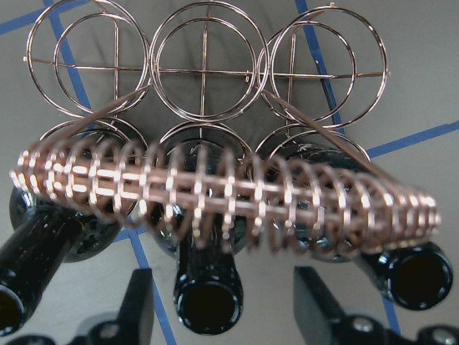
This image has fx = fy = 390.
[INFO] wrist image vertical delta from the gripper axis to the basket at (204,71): 10.5 centimeters up.
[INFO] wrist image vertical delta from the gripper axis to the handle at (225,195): 5.7 centimeters up.
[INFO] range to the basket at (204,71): 38.7 centimeters.
